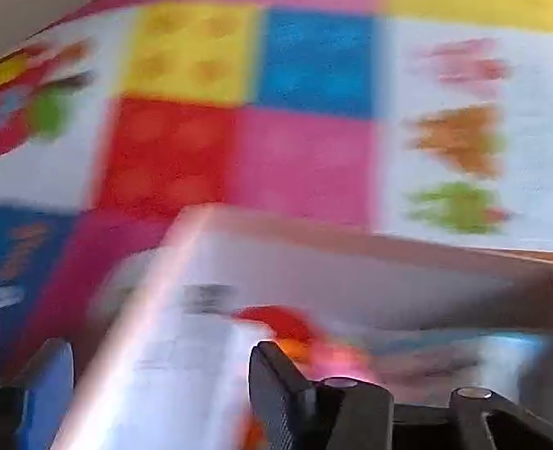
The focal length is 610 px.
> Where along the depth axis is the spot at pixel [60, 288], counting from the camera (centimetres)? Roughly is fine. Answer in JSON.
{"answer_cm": 36}
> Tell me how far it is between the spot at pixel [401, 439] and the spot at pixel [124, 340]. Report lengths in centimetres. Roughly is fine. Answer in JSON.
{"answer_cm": 17}
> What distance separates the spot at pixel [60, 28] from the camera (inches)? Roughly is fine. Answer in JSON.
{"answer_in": 19}
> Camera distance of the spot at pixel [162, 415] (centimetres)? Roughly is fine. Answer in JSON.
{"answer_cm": 25}
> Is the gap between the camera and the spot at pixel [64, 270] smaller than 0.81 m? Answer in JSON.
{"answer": true}
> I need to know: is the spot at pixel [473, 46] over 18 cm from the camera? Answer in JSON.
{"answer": true}
